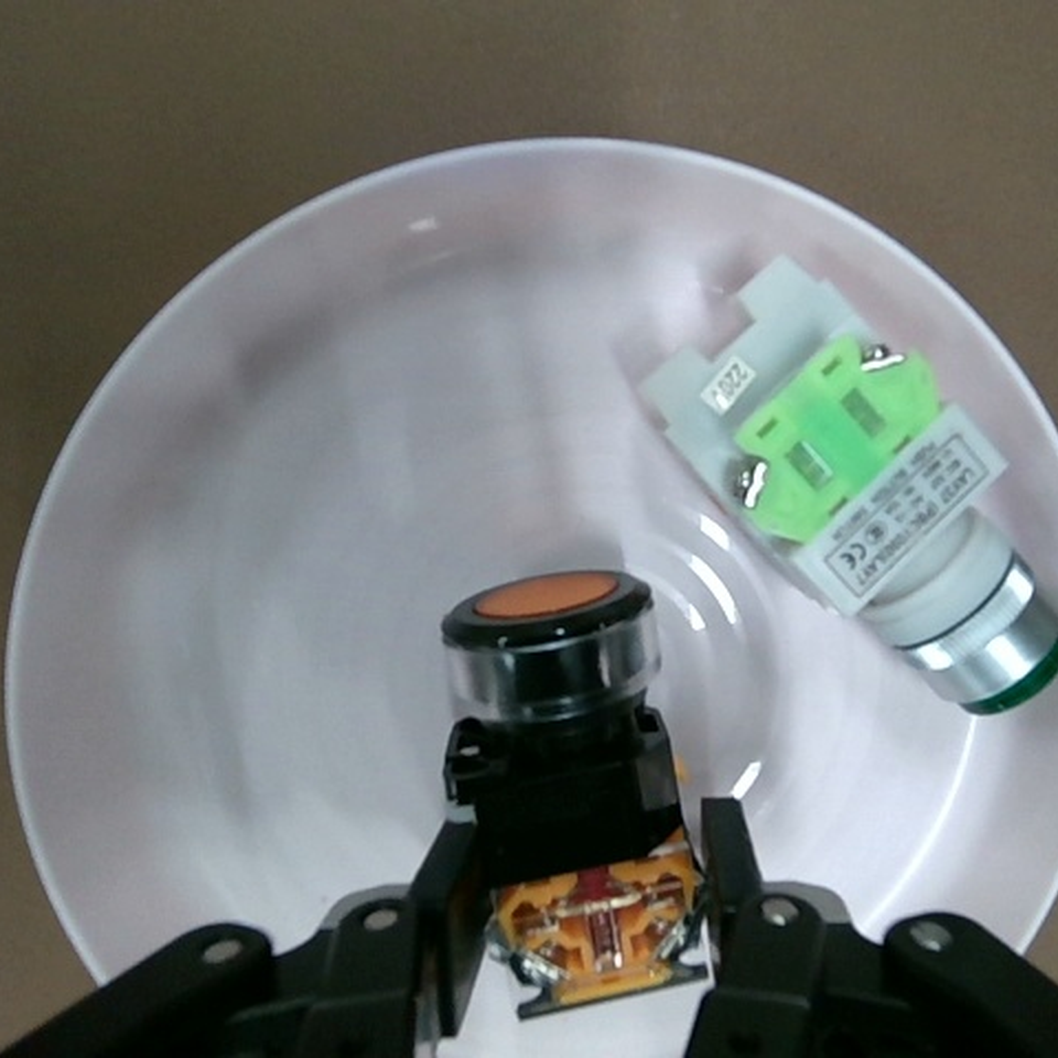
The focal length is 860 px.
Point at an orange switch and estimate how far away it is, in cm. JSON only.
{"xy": [554, 662], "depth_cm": 12.4}
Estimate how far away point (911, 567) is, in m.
0.137
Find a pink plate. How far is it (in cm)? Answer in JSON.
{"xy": [208, 441], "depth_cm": 14.0}
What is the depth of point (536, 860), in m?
0.131
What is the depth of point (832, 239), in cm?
14.0
